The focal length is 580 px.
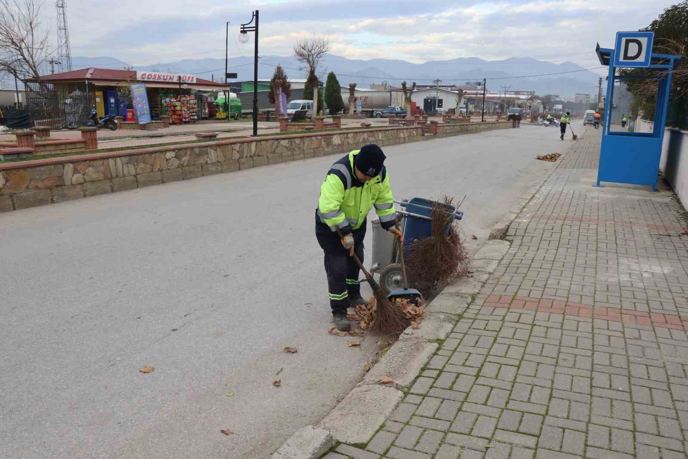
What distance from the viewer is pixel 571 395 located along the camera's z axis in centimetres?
352

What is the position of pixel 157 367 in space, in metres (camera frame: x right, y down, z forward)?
(-1.31, 0.96, 4.09)

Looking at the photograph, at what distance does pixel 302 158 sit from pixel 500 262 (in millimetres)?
13049

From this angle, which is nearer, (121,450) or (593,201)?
(121,450)

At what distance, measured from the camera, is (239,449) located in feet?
10.5

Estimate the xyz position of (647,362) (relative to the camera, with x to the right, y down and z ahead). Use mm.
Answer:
(2082, 909, 3998)

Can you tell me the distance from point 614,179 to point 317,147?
33.1 ft

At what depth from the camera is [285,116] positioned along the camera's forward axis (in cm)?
4116

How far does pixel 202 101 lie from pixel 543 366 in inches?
1585

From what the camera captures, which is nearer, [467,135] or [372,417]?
[372,417]

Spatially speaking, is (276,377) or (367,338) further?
(367,338)

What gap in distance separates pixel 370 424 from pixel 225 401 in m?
1.00

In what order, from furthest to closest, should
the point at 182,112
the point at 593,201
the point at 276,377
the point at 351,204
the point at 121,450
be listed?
the point at 182,112
the point at 593,201
the point at 351,204
the point at 276,377
the point at 121,450

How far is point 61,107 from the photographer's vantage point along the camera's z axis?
28.6 metres

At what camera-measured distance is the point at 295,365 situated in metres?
4.25

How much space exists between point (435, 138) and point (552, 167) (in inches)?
547

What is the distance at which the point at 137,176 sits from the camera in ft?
39.8

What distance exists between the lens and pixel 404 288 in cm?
506

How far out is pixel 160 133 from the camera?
2553cm

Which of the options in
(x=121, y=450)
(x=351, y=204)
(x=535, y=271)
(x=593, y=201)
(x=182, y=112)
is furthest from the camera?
(x=182, y=112)

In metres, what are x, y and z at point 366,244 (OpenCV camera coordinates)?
(0.30, 0.20, 7.69)

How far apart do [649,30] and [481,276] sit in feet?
41.7

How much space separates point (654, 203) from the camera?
35.1 feet
